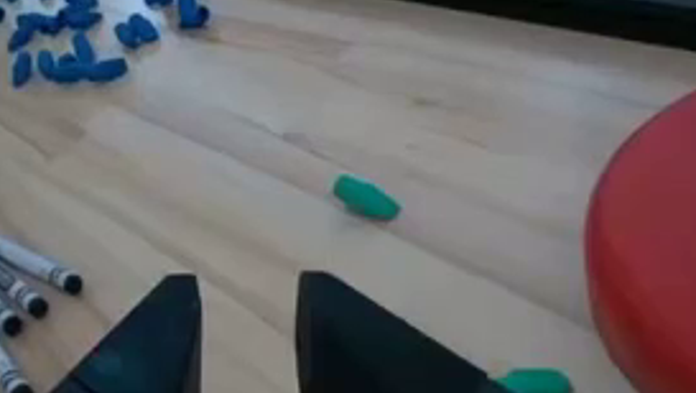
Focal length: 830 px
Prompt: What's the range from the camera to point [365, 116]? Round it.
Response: 37 cm.

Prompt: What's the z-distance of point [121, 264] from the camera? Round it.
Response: 34 cm.

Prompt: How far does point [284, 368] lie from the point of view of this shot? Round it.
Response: 27 cm.

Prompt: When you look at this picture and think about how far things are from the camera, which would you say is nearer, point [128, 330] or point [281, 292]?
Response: Point [128, 330].

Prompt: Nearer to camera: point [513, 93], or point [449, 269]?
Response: Point [449, 269].

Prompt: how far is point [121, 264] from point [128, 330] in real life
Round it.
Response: 26 cm.

